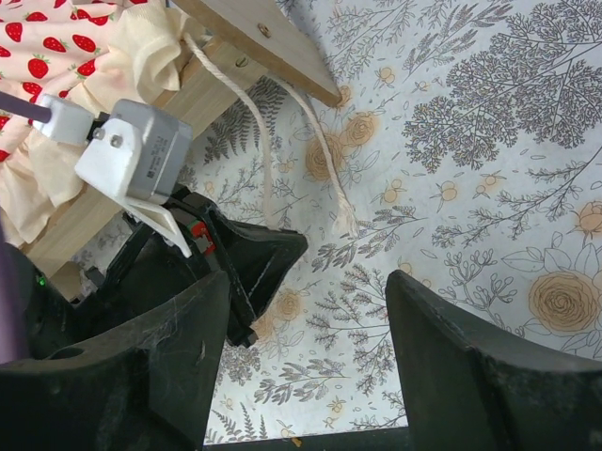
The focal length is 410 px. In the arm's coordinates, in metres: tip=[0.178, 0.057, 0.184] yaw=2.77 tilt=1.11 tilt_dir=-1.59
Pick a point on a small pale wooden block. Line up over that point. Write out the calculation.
Small pale wooden block: pixel (248, 23)
Where the gripper would land: (451, 280)
Offset right in the image ≈ -0.095 m
Offset up in the image ≈ 0.175 m
Image right, in the arm's axes = (cos(yaw), sin(yaw)) = (cos(2.77), sin(2.77)) = (-0.932, 0.363)
Image up, in the arm's axes = (-sin(yaw), cos(yaw)) = (-0.363, -0.932)
Move = offset right × image right + offset up × image up = -0.095 × (-0.932, 0.363) + 0.175 × (-0.363, -0.932) = (0.025, -0.198) m
New position = tip + move = (0.178, 0.057) + (0.025, -0.198) = (0.203, -0.141) m
Distance to move = √(0.025² + (-0.198)²) = 0.200 m
Lined up before moving (within 0.02 m)? 0.200 ≥ 0.02, so no
